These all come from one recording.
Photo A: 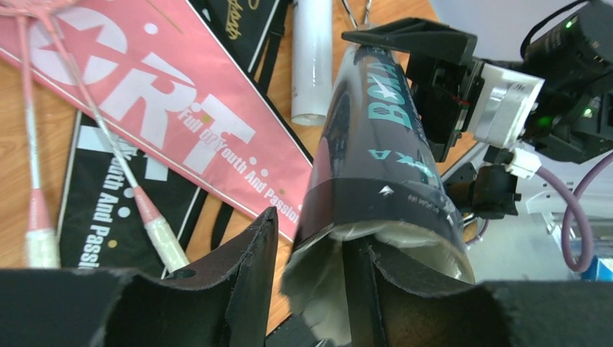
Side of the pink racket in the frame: left.
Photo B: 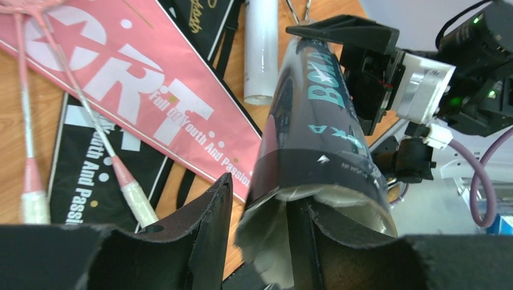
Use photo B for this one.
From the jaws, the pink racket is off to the left as seen in the photo.
